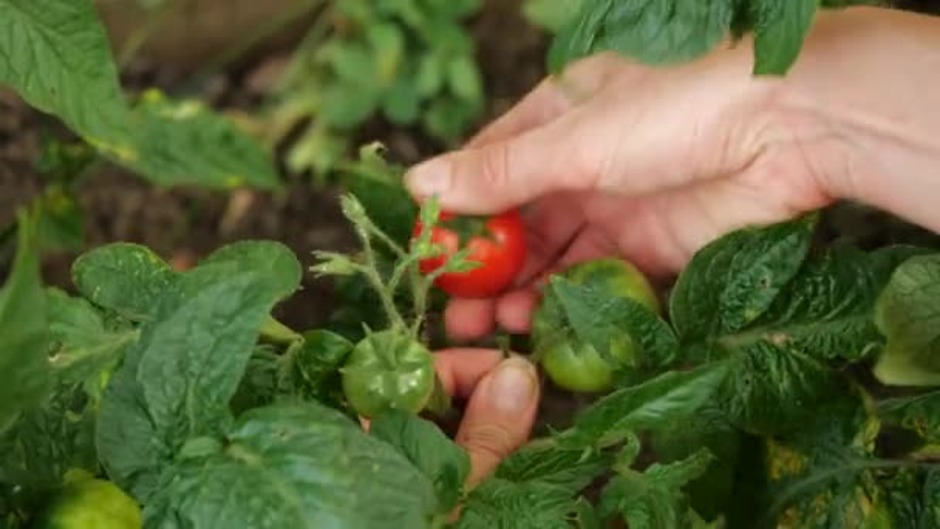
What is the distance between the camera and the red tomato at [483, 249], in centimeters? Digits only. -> 69.0
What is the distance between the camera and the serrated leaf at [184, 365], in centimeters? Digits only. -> 51.1
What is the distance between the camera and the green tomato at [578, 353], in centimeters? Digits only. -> 63.5
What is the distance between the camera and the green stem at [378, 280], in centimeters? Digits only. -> 58.1
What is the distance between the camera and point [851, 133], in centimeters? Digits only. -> 67.1
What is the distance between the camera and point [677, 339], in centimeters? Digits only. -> 63.9
